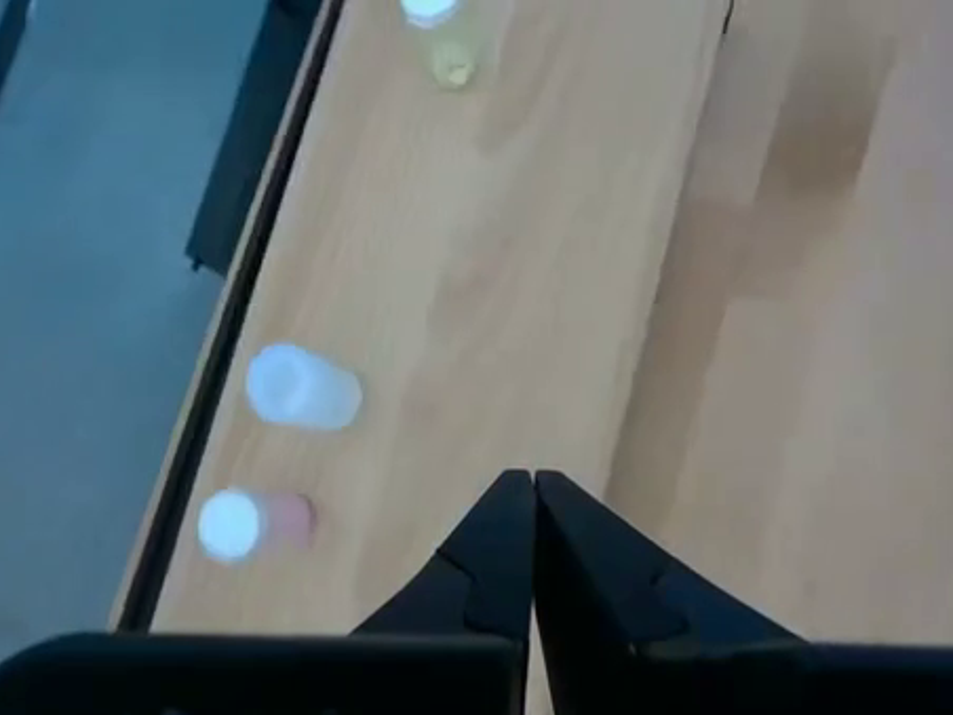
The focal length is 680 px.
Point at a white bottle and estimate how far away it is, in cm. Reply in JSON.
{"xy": [302, 389], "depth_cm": 28.2}
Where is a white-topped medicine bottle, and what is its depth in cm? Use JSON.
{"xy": [456, 66], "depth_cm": 34.8}
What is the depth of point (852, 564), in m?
0.331
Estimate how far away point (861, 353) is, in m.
0.343
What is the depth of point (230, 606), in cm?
33.5
